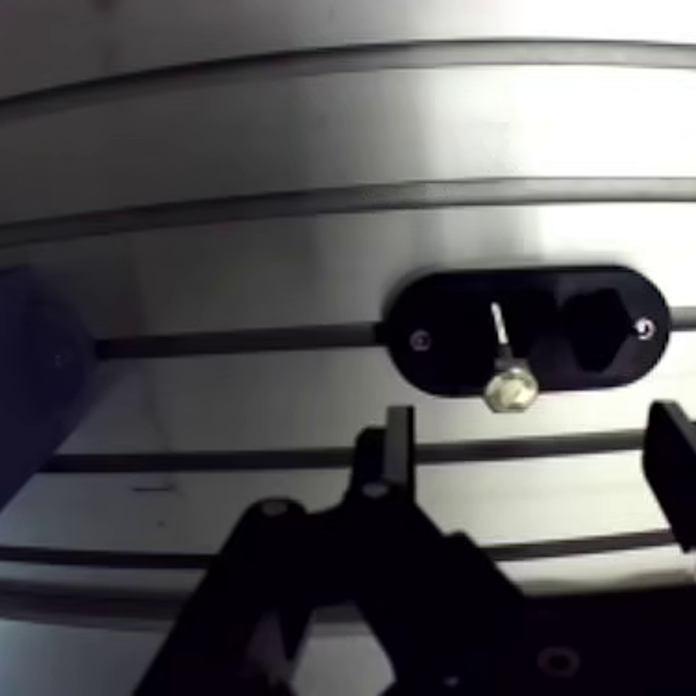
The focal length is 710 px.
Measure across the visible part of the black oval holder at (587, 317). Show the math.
Actual size ≈ 10.6 cm
Edge pixels: (380, 336), (670, 324)
Size in the image = √((670 - 380)² + (336 - 324)²) = 290 px
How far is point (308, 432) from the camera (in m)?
0.274
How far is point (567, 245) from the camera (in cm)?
25.0
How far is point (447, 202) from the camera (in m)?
0.250
